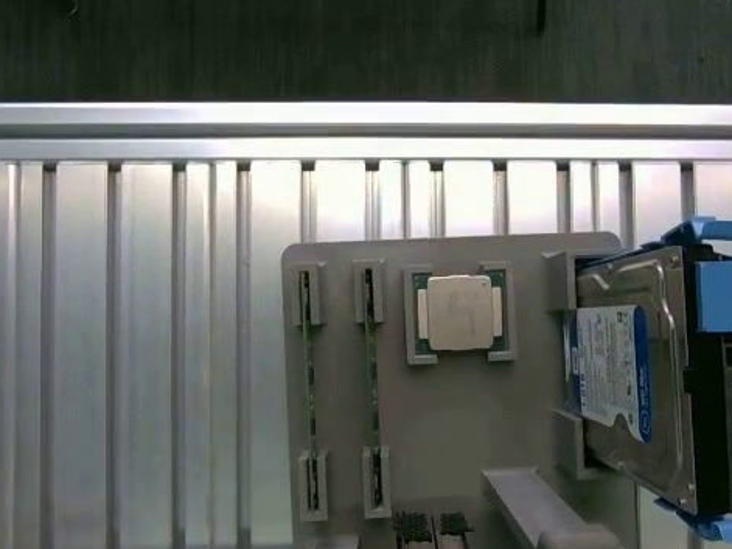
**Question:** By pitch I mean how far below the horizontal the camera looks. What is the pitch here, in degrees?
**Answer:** 85

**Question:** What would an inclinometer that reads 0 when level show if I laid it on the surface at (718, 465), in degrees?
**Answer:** 2

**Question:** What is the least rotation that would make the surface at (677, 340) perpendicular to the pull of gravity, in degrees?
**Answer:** 79

